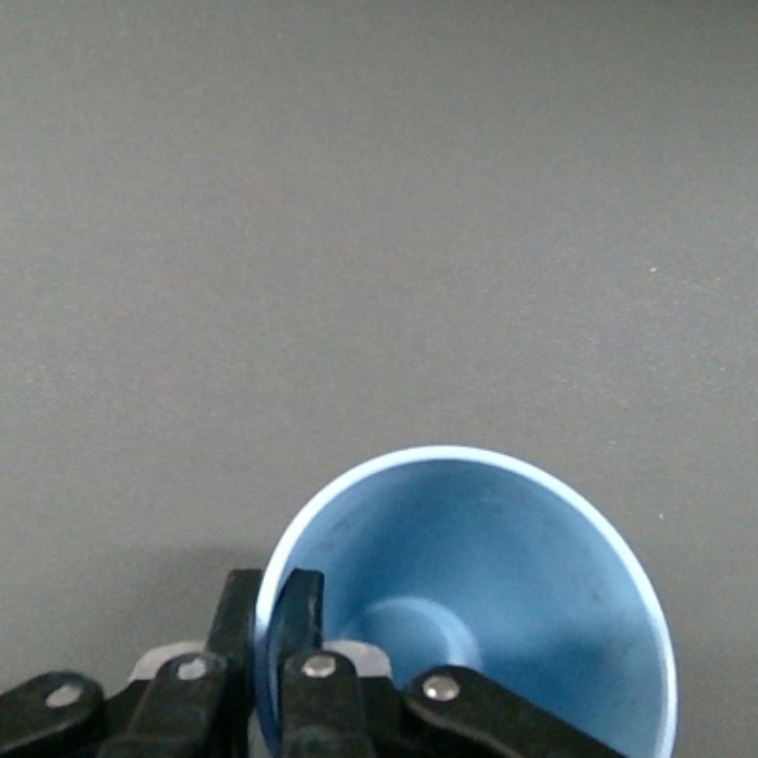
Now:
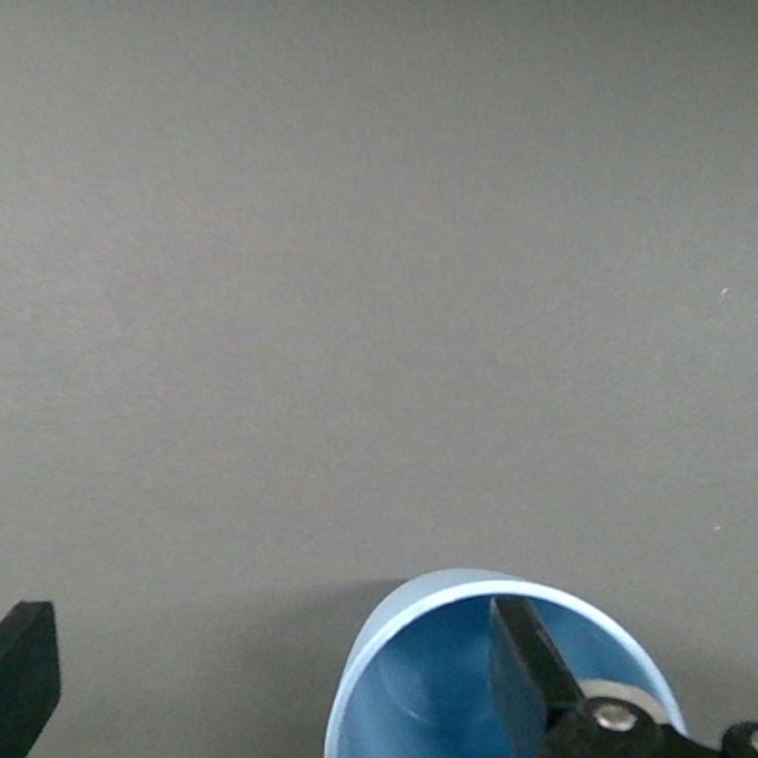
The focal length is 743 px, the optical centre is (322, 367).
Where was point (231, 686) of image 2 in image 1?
hidden
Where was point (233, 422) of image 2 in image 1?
[137, 431]
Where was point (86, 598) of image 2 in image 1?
out of view
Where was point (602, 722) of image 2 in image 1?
on the gripper
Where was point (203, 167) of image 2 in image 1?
[92, 145]
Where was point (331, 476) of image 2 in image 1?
[251, 485]
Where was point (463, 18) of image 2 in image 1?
out of view
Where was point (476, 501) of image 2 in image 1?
hidden
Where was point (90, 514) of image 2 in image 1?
out of view
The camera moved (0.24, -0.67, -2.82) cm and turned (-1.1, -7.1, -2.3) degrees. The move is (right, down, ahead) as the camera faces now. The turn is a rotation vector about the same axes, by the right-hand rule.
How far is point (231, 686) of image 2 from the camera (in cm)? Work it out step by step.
Same point in image 1: hidden, so can't triangulate
Depth ≈ 26.6 cm
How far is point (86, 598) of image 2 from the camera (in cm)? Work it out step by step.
Same point in image 1: out of view, so can't triangulate
Depth ≈ 27.3 cm
